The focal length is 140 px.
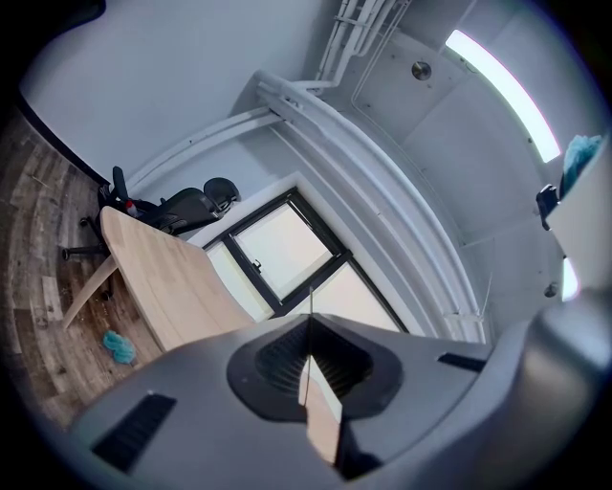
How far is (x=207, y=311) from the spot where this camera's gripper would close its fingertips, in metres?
0.60

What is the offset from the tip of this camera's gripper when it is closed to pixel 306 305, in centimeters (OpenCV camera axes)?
(0.0, 53.8, 121.5)

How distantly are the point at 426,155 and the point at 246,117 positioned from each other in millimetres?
2028

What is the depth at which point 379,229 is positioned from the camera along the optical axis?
4.073 feet

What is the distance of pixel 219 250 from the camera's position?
127.3 cm

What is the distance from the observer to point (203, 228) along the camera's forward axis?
983 millimetres

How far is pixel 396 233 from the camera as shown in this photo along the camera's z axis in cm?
104.1

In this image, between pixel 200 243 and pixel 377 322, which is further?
pixel 377 322

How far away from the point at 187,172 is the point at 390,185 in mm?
1708

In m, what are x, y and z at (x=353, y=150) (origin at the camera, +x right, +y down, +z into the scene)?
(0.341, -0.672, 0.901)

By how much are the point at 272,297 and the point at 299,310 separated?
0.981ft

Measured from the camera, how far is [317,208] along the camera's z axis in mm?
1445

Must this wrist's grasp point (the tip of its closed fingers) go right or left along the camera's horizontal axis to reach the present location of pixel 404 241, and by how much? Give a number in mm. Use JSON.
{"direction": "right", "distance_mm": 782}

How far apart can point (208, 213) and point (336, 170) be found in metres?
1.10

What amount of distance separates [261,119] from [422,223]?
65.47 inches

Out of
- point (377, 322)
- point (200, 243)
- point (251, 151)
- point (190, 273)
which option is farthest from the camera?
point (377, 322)

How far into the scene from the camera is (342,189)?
1302 mm

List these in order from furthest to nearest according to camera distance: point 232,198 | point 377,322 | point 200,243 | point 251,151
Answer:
point 377,322
point 251,151
point 200,243
point 232,198

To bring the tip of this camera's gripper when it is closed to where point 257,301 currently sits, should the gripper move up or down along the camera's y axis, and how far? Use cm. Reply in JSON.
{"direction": "down", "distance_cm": 47.4}

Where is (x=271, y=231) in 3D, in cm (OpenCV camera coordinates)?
(-34.9, -13.4, 143.5)

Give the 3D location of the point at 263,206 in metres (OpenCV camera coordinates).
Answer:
(-0.421, -0.382, 1.387)

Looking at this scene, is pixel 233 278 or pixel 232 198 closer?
pixel 232 198

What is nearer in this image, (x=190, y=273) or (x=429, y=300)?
(x=190, y=273)

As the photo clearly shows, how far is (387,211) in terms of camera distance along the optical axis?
99.3cm

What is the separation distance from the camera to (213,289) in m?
0.68

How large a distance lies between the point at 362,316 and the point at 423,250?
0.91 m

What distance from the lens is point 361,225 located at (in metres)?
1.28
